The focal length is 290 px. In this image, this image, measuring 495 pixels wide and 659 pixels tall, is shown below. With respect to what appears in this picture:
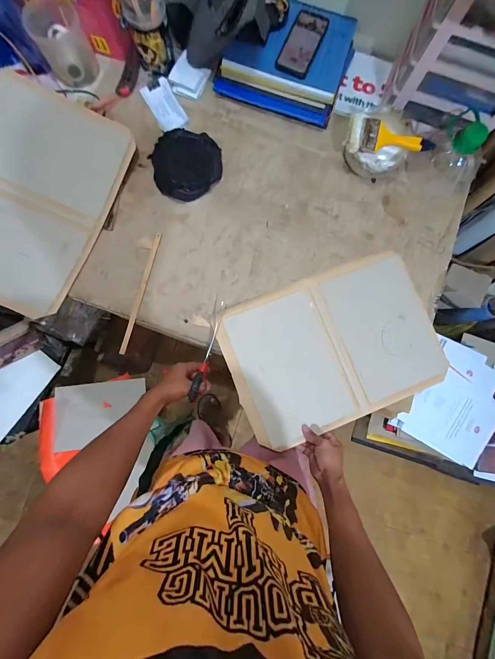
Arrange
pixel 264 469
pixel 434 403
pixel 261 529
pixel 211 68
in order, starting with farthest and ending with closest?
pixel 434 403, pixel 211 68, pixel 264 469, pixel 261 529

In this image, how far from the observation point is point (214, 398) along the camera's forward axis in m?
1.412

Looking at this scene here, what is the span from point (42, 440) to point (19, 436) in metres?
0.113

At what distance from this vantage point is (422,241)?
72.1cm

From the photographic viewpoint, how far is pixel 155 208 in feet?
2.280

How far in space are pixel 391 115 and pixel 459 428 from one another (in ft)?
2.790

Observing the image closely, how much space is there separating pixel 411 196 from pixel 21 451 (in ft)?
6.449

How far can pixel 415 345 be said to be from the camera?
67.0cm

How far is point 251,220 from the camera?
2.315ft

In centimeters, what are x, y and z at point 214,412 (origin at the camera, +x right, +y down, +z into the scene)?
(-15.9, 39.8, 139.6)

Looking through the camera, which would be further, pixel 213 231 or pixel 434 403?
pixel 434 403

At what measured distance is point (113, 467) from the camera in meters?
0.411

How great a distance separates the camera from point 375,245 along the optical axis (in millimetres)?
703

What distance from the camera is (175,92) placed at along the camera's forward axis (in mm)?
723

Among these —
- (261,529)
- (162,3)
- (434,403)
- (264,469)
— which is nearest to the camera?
(261,529)

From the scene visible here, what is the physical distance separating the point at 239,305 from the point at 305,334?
0.694ft

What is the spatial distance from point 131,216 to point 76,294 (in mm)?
220

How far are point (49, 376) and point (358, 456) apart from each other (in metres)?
1.395

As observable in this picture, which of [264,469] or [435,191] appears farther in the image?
[435,191]

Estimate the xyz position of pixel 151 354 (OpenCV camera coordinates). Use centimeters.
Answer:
(-44.8, 11.6, 136.9)

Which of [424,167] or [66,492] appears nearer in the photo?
[66,492]

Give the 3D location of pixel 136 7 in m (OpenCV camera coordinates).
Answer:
(-0.233, -0.678, 0.614)

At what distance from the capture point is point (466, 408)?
0.858 meters
